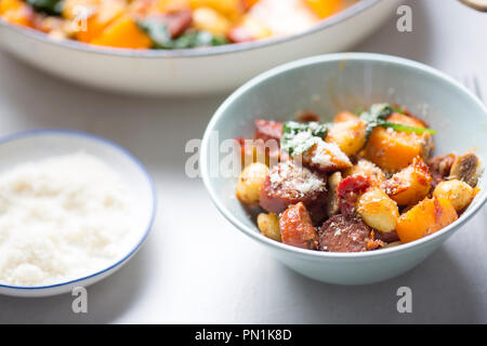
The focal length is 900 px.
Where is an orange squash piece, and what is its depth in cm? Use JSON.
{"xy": [397, 144], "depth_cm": 48.1}
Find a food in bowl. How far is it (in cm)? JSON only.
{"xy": [353, 180], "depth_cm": 45.7}
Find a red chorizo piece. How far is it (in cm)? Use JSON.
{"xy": [292, 188], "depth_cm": 46.4}
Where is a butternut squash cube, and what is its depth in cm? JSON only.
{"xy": [123, 35], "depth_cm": 60.2}
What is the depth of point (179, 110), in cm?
60.5
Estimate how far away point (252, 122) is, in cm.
52.3
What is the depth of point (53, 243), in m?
0.503
